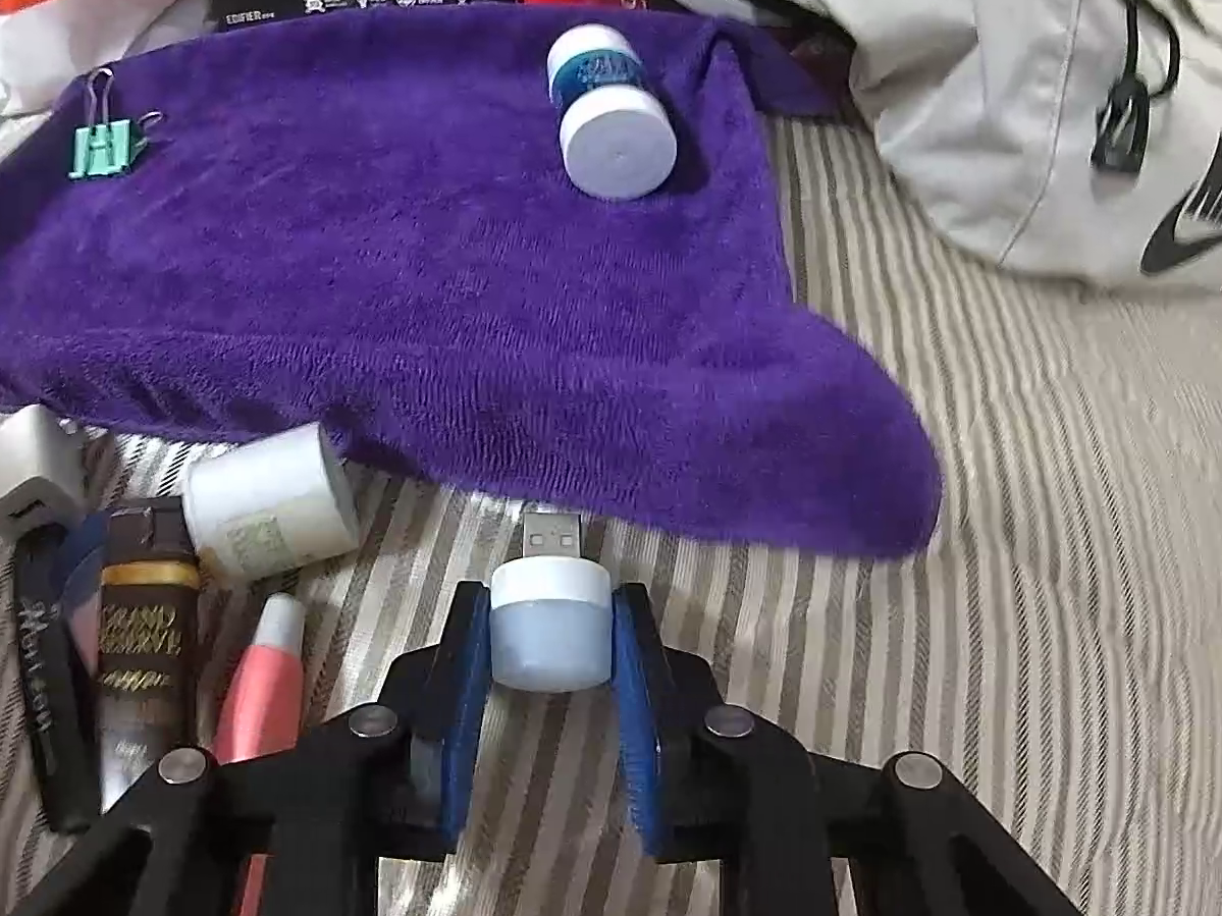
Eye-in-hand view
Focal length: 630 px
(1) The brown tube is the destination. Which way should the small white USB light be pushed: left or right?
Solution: left
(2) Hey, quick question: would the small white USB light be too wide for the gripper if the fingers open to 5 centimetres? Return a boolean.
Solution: false
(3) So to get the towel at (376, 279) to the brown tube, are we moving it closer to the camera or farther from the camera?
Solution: closer
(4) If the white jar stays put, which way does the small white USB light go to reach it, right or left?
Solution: left
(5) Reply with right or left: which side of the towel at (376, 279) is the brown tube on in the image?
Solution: left
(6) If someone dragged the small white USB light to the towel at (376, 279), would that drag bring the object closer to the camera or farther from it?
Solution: farther
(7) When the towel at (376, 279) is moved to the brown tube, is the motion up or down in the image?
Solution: down
